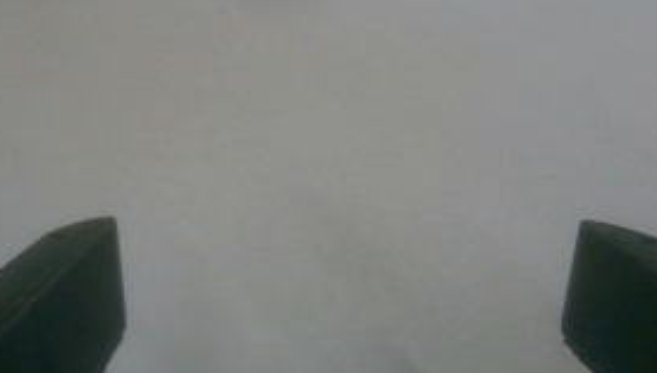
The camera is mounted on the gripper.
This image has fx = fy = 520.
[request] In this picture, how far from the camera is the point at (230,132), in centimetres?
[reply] 18.1 cm
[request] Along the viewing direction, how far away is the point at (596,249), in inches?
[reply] 3.4 in
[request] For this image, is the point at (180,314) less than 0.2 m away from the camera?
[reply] yes
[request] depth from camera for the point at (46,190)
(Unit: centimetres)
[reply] 15.2 cm
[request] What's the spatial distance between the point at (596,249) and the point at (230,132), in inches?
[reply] 4.9 in
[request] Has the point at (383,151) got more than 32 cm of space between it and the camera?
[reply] no
